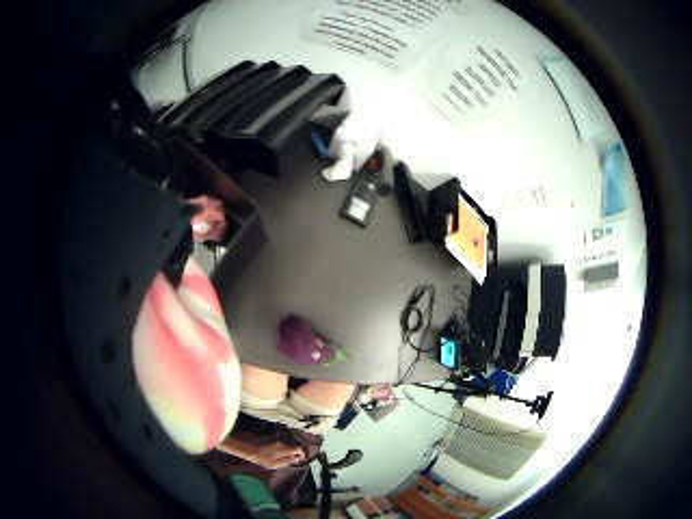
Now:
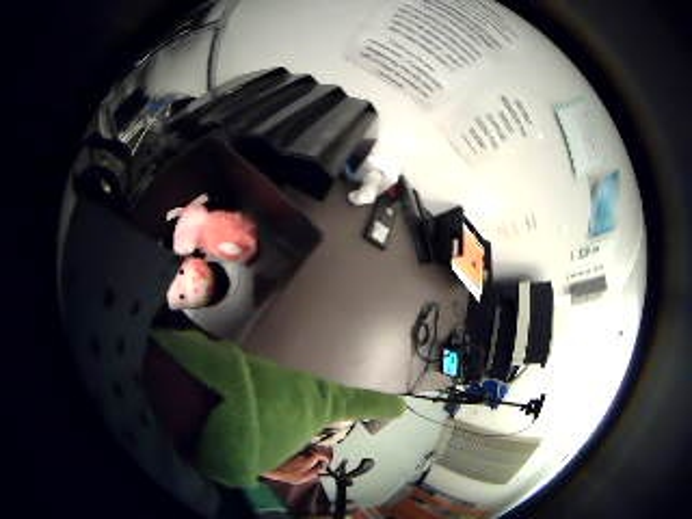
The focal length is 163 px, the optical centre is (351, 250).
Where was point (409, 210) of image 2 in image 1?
[394, 184]
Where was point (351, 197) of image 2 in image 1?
[325, 174]
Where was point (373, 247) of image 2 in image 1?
[353, 226]
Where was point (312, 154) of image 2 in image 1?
[250, 132]
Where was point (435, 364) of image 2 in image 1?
[429, 354]
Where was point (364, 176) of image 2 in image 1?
[337, 150]
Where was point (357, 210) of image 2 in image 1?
[335, 187]
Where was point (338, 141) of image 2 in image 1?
[286, 116]
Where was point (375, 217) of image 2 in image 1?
[352, 193]
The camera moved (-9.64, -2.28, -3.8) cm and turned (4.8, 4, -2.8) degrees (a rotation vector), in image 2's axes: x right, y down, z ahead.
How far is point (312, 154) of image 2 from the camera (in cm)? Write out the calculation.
In image 1: (250, 132)
Lens distortion: too large to triangulate
Depth ≈ 23.3 cm
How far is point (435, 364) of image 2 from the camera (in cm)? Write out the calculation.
In image 1: (429, 354)
Lens distortion: too large to triangulate
Depth ≈ 53.4 cm
